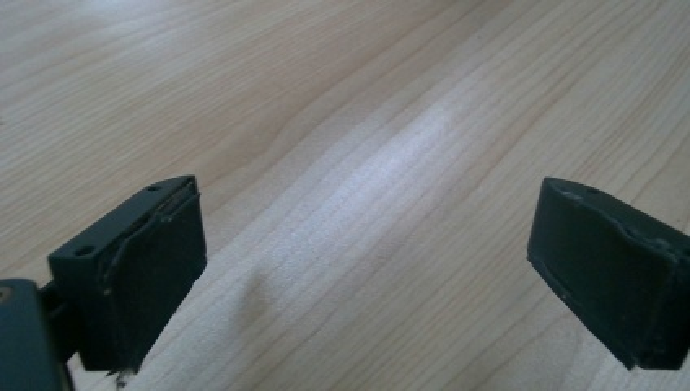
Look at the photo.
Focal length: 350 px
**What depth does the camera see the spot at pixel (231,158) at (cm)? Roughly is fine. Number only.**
14

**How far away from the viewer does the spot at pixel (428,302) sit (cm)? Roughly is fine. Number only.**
12

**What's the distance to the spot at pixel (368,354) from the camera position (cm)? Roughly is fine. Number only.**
11

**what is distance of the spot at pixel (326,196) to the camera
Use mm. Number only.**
137

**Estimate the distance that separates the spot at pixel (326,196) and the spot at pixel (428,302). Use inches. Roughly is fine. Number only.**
2

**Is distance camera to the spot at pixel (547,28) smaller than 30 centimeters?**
yes

